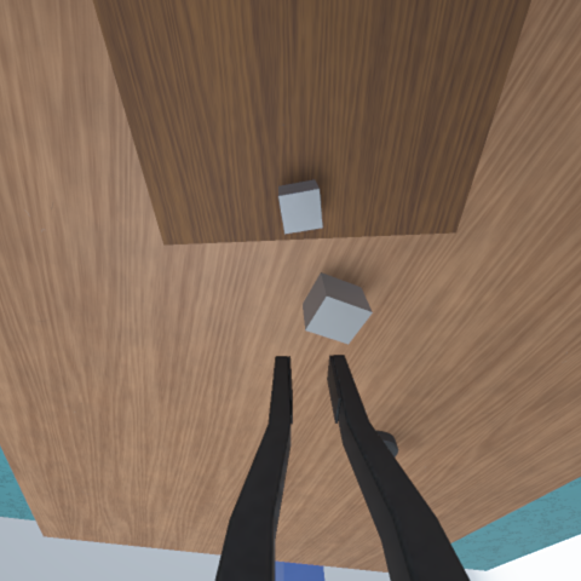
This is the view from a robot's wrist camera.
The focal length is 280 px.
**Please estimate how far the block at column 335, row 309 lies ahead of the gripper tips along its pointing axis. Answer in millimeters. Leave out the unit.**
166

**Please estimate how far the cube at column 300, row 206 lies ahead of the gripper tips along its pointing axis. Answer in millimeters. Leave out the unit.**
179

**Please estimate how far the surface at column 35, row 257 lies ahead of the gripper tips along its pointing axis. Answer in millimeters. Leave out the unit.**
218

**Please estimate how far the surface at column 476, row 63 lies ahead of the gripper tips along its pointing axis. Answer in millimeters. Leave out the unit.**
213

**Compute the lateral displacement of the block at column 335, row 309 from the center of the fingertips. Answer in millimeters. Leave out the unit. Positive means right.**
+51

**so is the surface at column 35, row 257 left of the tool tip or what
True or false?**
True

